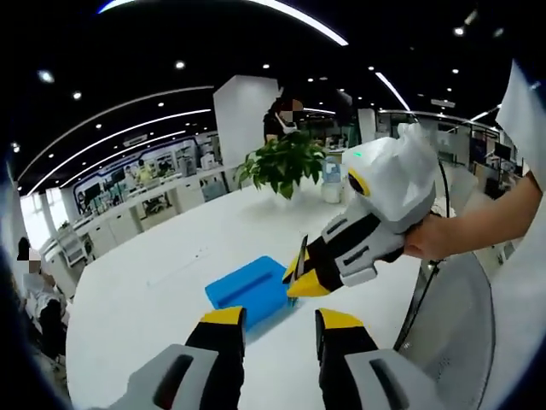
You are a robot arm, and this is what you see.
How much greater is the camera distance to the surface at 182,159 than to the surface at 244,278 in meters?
2.169 metres
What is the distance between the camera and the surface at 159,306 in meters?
0.347 metres
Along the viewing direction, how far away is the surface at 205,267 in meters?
0.487 metres
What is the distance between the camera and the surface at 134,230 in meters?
1.765 metres
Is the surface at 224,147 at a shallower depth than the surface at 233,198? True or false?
false
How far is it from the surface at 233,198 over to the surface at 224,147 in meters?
2.612 metres
